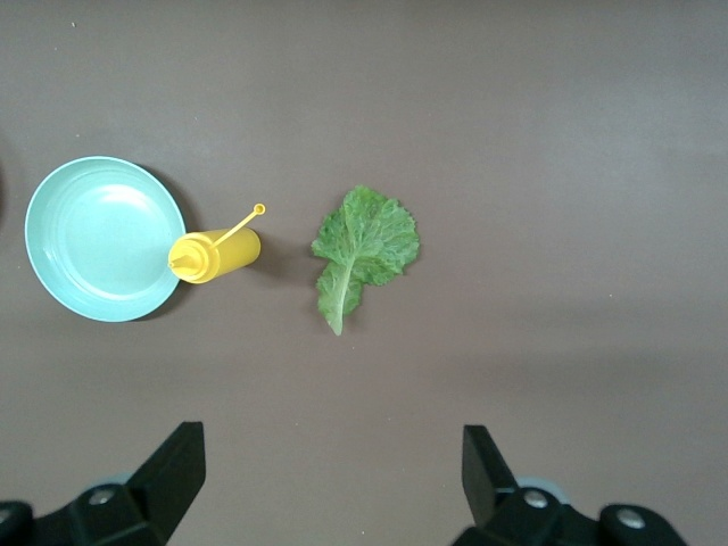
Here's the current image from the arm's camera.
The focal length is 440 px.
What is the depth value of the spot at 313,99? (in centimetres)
51.5
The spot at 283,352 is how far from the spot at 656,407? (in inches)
18.9
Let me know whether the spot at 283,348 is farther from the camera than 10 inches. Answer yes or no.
Yes.
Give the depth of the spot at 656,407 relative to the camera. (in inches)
21.9
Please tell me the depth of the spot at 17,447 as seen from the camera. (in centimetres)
59.7
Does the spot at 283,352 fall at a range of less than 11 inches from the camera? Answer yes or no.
No.
